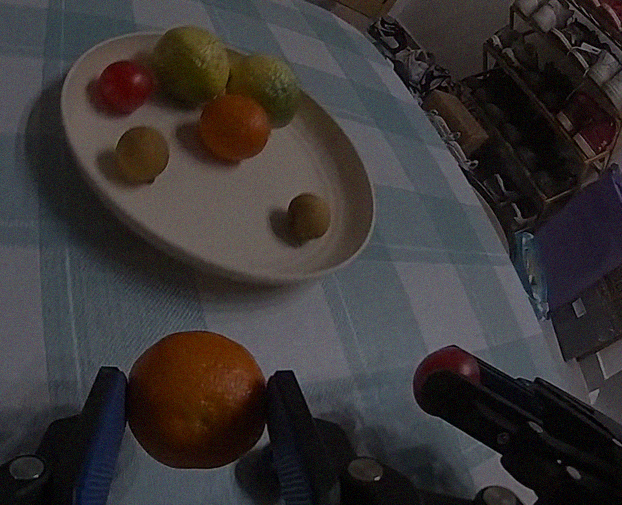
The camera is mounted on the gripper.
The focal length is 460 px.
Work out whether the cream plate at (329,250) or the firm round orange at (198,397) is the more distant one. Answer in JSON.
{"estimate": "cream plate"}
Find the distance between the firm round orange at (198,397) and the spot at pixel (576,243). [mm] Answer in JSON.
{"estimate_mm": 1829}
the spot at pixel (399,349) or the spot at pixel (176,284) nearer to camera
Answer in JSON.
{"estimate": "spot at pixel (176,284)"}
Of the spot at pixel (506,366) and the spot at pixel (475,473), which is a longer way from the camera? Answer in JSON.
{"estimate": "spot at pixel (506,366)"}
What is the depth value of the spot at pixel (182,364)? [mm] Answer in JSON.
{"estimate_mm": 121}
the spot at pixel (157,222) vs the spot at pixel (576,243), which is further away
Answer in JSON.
{"estimate": "spot at pixel (576,243)"}
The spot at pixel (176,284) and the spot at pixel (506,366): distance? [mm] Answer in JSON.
{"estimate_mm": 302}
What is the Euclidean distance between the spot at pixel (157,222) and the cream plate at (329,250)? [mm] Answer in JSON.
{"estimate_mm": 114}
